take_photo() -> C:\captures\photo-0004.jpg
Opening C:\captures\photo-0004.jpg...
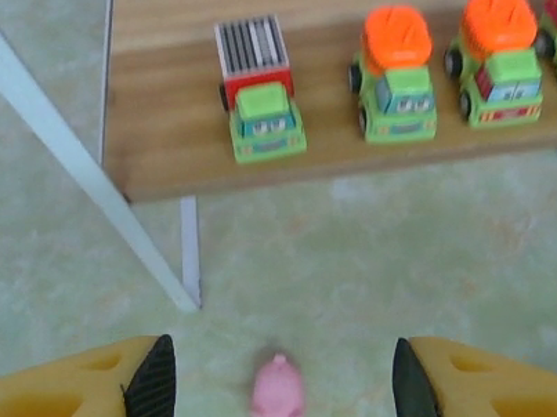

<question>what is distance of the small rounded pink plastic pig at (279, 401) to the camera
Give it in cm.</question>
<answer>31.8 centimetres.</answer>
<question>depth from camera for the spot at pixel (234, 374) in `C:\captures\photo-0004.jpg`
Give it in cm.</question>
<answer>35.1 centimetres.</answer>
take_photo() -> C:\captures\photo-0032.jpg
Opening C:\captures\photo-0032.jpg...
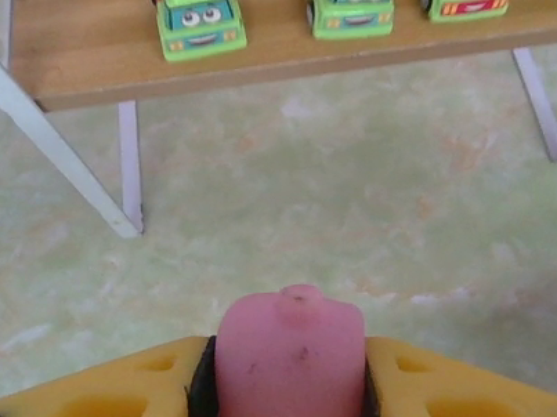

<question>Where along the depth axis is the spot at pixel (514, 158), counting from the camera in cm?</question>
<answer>35.8 centimetres.</answer>
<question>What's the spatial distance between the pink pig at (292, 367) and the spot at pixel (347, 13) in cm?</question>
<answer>14.1 centimetres.</answer>
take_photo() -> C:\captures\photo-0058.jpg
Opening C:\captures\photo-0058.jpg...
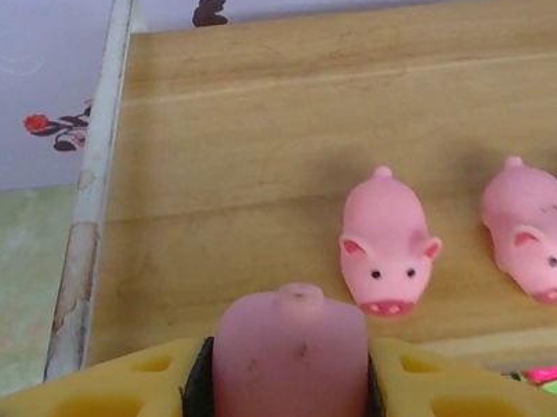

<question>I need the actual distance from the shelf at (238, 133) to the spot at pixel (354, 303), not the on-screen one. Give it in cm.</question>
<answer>9.5 centimetres.</answer>
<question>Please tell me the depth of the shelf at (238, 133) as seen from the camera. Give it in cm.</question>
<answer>24.5 centimetres.</answer>
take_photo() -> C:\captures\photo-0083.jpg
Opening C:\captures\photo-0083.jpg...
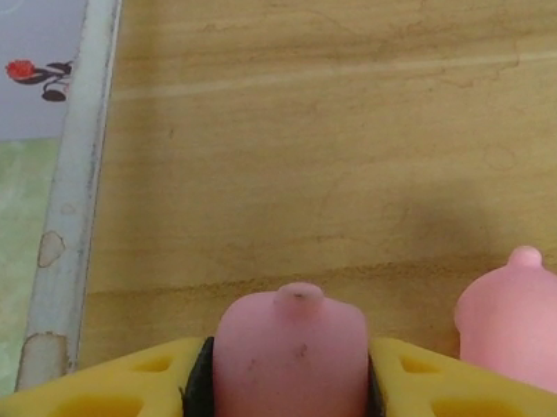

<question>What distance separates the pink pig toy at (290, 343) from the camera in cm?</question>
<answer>7.8 centimetres.</answer>
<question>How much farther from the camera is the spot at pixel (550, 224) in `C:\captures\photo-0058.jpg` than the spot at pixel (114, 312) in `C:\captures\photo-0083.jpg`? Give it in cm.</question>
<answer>3.2 centimetres.</answer>
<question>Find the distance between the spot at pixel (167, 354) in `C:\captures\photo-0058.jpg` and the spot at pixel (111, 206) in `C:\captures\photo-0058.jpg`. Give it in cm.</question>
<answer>15.1 centimetres.</answer>
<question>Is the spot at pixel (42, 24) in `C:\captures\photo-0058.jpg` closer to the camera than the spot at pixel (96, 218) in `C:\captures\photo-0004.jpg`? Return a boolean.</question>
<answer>False</answer>
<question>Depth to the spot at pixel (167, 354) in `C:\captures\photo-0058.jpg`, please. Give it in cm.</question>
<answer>8.5 centimetres.</answer>
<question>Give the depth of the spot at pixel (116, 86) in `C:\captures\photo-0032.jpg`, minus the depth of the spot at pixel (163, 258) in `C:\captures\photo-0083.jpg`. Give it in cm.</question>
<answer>4.0 centimetres.</answer>
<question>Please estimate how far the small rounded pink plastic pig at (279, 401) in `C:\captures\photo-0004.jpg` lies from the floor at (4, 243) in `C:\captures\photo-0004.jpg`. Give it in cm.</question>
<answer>23.1 centimetres.</answer>
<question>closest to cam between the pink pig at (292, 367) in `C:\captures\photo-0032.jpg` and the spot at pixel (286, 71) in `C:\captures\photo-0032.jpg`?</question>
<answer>The pink pig at (292, 367) in `C:\captures\photo-0032.jpg`.</answer>
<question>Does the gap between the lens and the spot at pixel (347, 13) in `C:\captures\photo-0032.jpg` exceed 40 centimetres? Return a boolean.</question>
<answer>False</answer>
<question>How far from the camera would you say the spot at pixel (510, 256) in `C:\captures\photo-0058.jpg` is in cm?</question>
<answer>18.5 centimetres.</answer>
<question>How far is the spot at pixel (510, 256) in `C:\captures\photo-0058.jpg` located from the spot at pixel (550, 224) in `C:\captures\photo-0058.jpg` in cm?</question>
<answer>1.7 centimetres.</answer>
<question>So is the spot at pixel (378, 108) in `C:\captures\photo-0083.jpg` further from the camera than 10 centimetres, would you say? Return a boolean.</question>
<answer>True</answer>
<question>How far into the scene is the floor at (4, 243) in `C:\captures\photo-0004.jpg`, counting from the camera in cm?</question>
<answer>39.7 centimetres.</answer>
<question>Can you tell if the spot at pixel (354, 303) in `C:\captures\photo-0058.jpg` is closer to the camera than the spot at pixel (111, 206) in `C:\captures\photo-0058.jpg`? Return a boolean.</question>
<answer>True</answer>
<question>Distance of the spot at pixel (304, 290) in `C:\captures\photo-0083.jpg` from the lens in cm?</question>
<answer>8.2 centimetres.</answer>
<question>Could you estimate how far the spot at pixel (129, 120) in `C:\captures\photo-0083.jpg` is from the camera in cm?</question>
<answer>17.6 centimetres.</answer>
